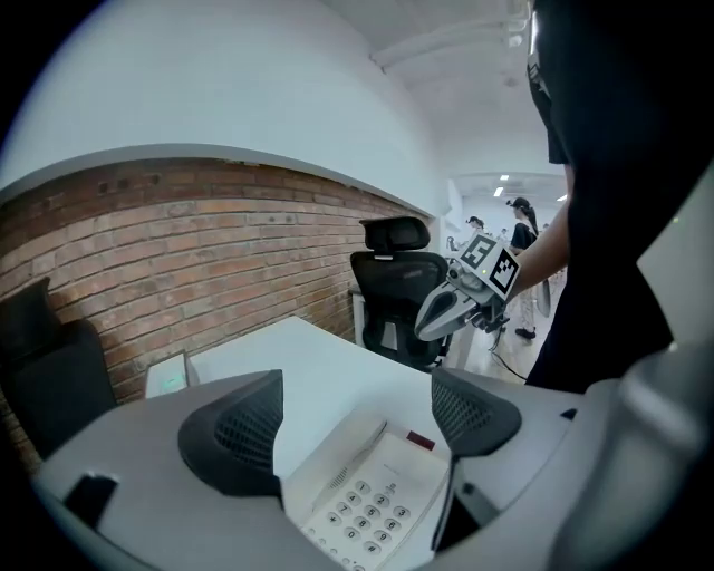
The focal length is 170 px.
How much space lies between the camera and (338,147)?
745 mm

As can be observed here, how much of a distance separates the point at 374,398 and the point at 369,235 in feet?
2.189

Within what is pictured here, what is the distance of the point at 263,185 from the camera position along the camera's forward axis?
611 millimetres

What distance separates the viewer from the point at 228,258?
1.799 ft

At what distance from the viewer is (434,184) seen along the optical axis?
2.276 metres

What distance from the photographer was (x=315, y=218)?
33.93 inches

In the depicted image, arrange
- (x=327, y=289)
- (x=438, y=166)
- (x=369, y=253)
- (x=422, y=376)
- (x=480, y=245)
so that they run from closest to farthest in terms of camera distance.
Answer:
(x=480, y=245) → (x=422, y=376) → (x=369, y=253) → (x=327, y=289) → (x=438, y=166)

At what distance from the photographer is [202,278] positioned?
1.570ft

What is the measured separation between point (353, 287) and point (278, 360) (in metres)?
0.773

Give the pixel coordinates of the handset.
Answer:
(325, 468)

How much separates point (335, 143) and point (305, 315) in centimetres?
93.9

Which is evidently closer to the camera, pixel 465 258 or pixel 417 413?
pixel 465 258

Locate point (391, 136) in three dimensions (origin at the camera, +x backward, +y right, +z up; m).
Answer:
(-1.149, 0.268, 1.299)

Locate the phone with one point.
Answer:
[374, 491]

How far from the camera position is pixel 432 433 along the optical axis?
0.774 ft

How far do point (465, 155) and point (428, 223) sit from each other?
54.57 inches

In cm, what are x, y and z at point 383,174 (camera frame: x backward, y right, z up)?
(-111.1, 17.4, 84.2)

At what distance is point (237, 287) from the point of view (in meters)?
0.589
